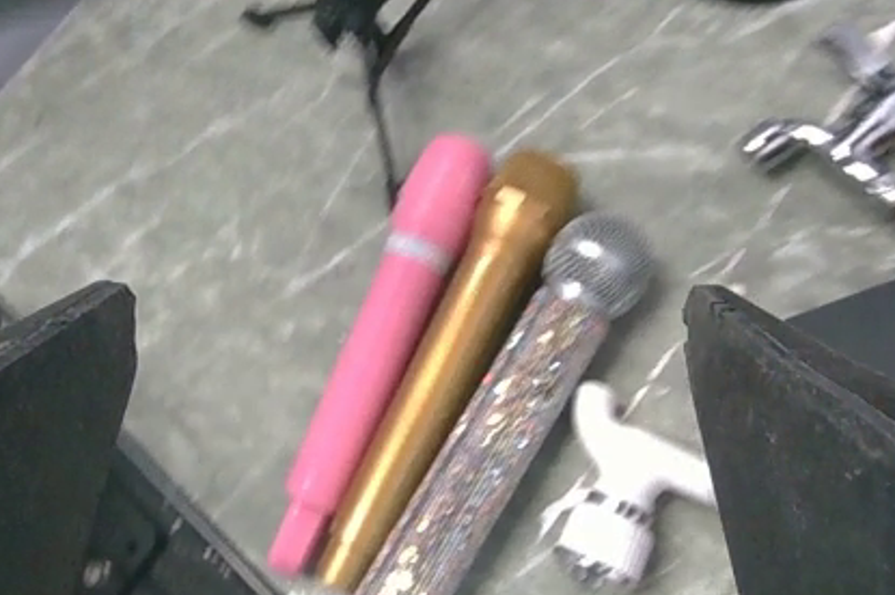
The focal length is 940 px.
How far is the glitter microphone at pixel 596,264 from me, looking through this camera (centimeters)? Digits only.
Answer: 44
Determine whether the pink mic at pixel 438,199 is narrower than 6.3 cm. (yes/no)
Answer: Yes.
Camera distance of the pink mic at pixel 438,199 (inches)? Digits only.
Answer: 19
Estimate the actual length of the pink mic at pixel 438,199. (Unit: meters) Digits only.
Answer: 0.24
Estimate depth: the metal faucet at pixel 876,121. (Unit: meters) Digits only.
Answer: 0.45
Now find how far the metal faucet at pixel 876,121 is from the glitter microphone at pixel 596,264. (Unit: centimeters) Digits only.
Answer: 15
